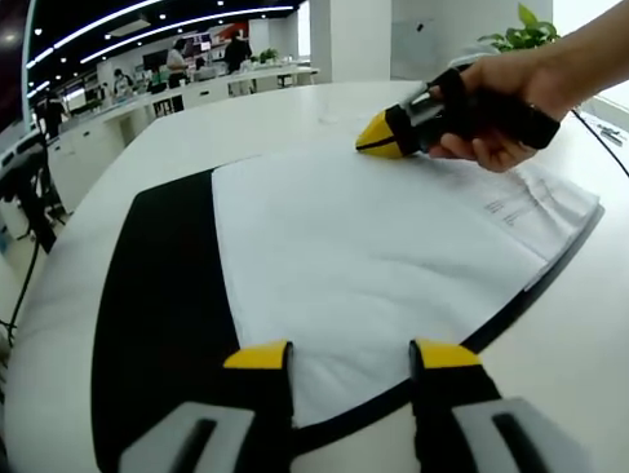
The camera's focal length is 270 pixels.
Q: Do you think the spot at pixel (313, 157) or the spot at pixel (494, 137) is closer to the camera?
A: spot at pixel (494, 137)
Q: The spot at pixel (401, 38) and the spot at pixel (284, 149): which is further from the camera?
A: spot at pixel (401, 38)
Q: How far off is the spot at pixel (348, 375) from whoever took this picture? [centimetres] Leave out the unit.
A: 11.3
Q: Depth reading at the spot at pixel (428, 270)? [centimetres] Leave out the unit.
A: 15.3
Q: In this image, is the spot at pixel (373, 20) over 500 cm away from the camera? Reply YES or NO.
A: NO
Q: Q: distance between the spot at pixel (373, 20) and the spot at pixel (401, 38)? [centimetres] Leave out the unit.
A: 83.3
